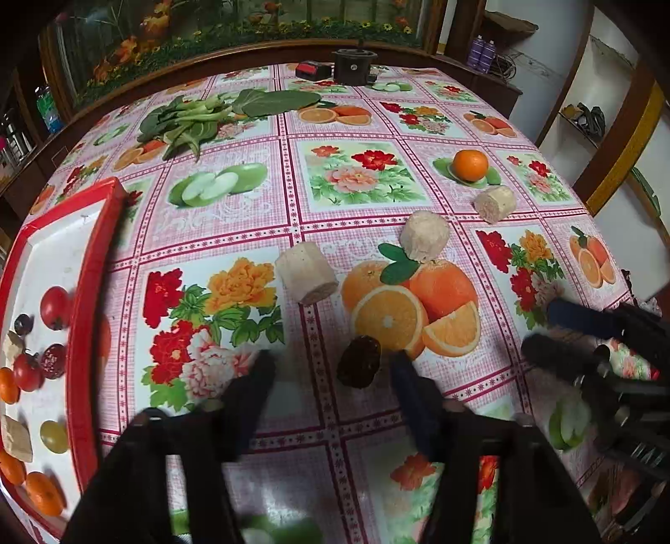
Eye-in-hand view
For which would a laser rangefinder at the camera measure a longer light flight time: the red-black block at (314, 69) or the dark red date?
[a] the red-black block
[b] the dark red date
[a]
If the real orange at (470, 164) swapped spots with whatever lies at the centre of the frame, would the centre item head right or left?
[a] left
[b] right
[b]
If this image were projected onto a see-through screen, is the real orange at (470, 164) on the right or left for viewers on the projector's side?
[a] right
[b] left
[a]
If you ran a tape measure from the lens to each object, which of the dark red date or the real orange at (470, 164) would give the smaller reading?
[a] the real orange
[b] the dark red date
[b]
If a sensor reports each object's distance from the lens in meters, which reading would be lower, the real orange at (470, 164) or the red-black block at (314, 69)?
[a] the red-black block
[b] the real orange
[b]
